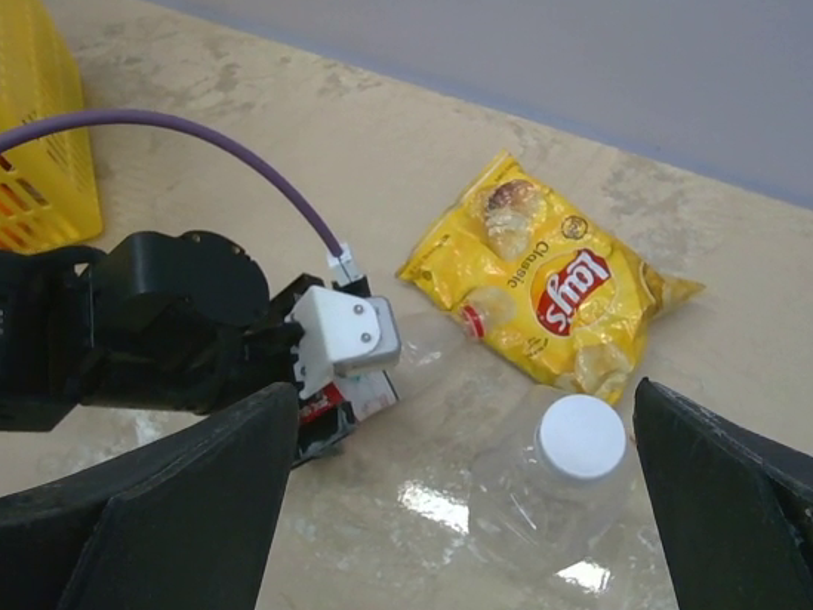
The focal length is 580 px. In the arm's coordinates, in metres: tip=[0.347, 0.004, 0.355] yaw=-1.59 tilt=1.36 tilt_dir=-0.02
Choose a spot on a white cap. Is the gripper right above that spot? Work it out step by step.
White cap: at (582, 437)
Spot straight below the gripper: (467, 553)
Offset right in the picture ~ 0.052 m
Offset up in the picture ~ 0.023 m
Picture right, in the arm's axes = (cos(yaw), sin(yaw)) = (cos(-1.59), sin(-1.59)) = (-0.019, -1.000)
Picture up, in the arm's axes = (-sin(yaw), cos(yaw)) = (1.000, -0.019)
Move = offset right * picture right + offset up * picture up = 0.052 * (-0.019, -1.000) + 0.023 * (1.000, -0.019) = (0.022, -0.052) m
New position = tip + move = (0.347, 0.004) + (0.022, -0.052) = (0.369, -0.048) m
Distance to move = sqrt(0.022**2 + (-0.052)**2) = 0.056 m
Lined up (within 0.02 m)? 0.056 >= 0.02, so no
